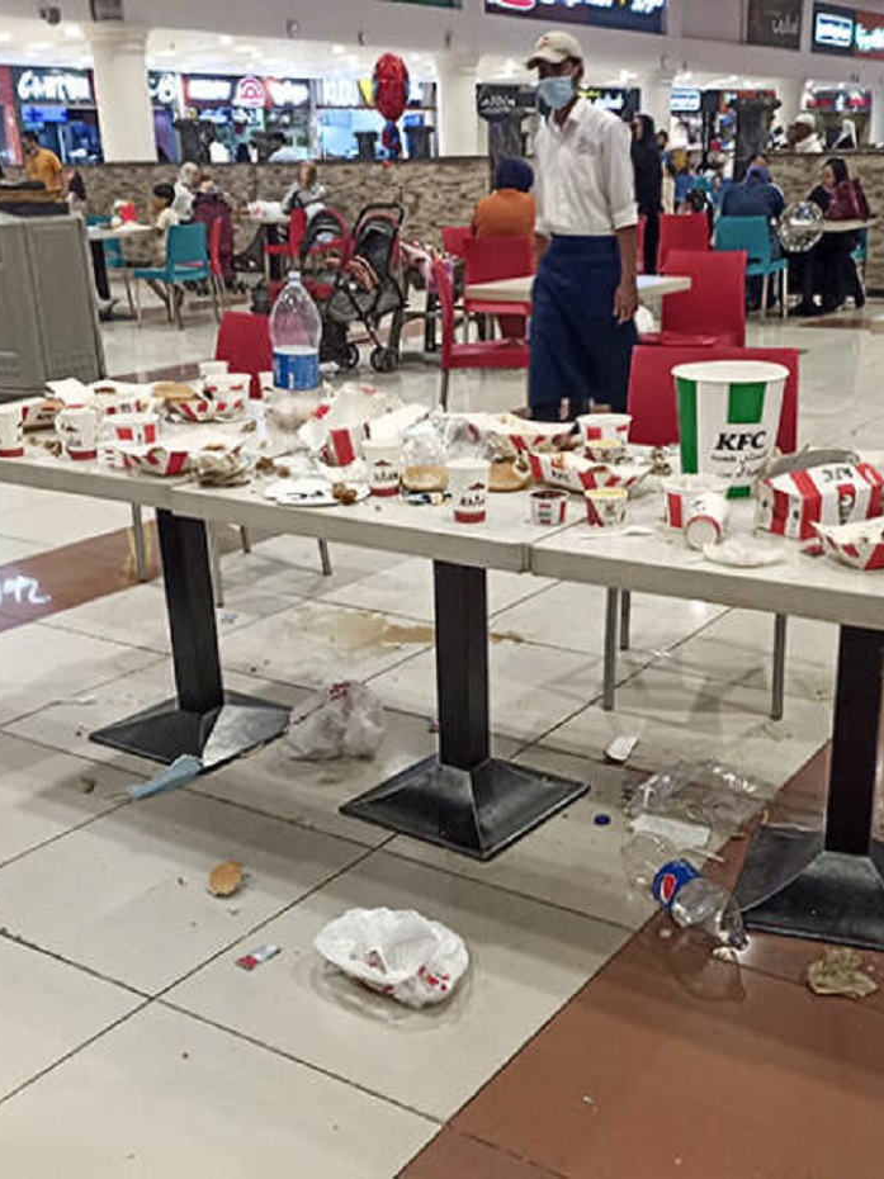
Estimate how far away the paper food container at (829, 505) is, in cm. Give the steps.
Edge pixels: (758, 518), (883, 484)
True span ≈ 20.4 cm
Span in the image = √((883 - 758)² + (518 - 484)²) = 130 px
Focal length ≈ 1270 px
Depth = focal length × true span / span in the image = 1270 × 20.4 / 130 = 199.3 cm
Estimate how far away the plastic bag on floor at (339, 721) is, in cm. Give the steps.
Edge pixels: (285, 731), (384, 731)
True span ≈ 23.4 cm
Span in the image = 384 - 285 = 99 px
Depth = focal length × true span / span in the image = 1270 × 23.4 / 99 = 300.2 cm
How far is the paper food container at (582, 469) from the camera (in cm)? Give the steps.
Edge pixels: (528, 463), (646, 479)
True span ≈ 20.9 cm
Span in the image = √((646 - 528)² + (479 - 463)²) = 119 px
Depth = focal length × true span / span in the image = 1270 × 20.9 / 119 = 223.1 cm
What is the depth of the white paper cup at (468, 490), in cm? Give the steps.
Edge pixels: (468, 458), (468, 523)
True span ≈ 10.9 cm
Span in the image = 523 - 458 = 65 px
Depth = focal length × true span / span in the image = 1270 × 10.9 / 65 = 213.0 cm
